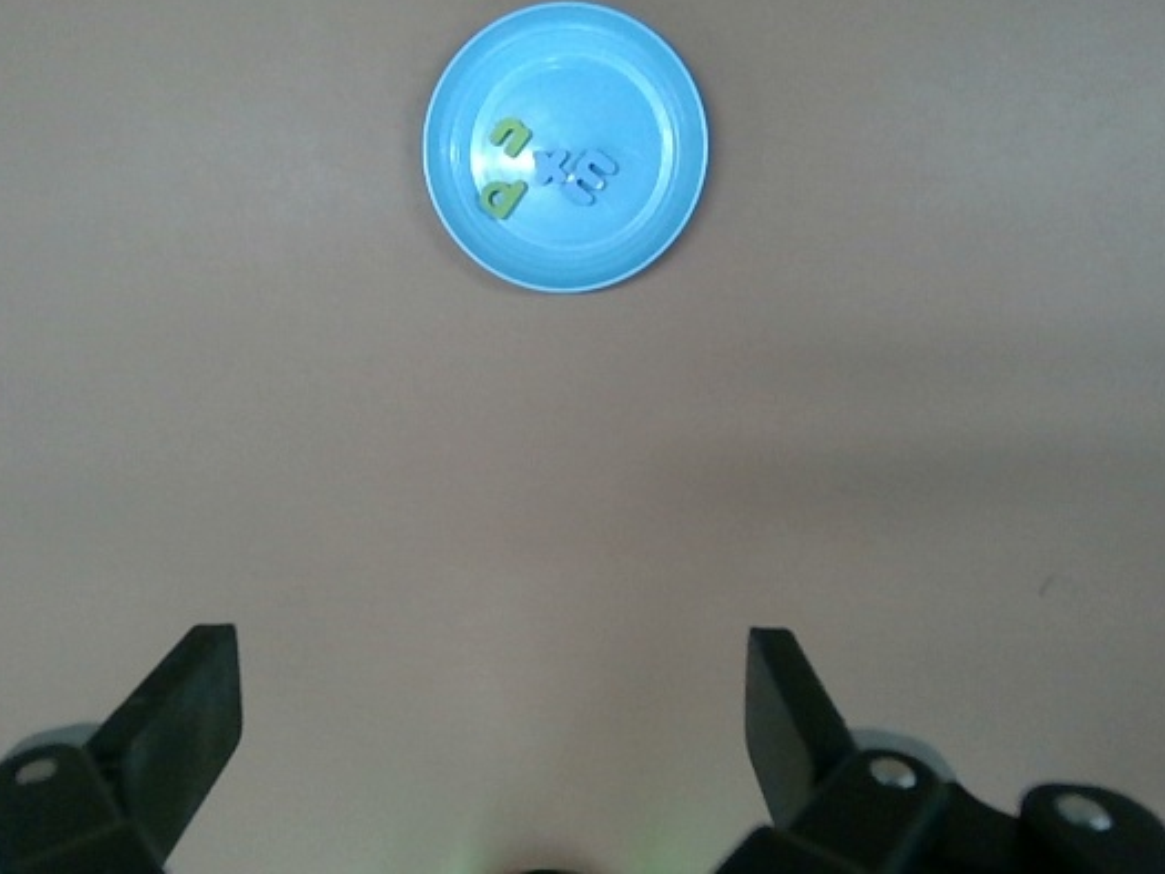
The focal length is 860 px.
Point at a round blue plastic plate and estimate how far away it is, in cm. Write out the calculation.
Location: (566, 120)
Endpoints: (565, 3), (565, 291)
Size in pixels = 291 - 3 = 288 px
Actual size: about 19.9 cm
Distance = focal length * actual size / size in pixels = 860 * 19.9 / 288 = 59.4 cm
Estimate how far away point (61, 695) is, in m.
0.705
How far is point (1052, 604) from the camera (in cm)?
64.5
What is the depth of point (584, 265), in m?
0.620
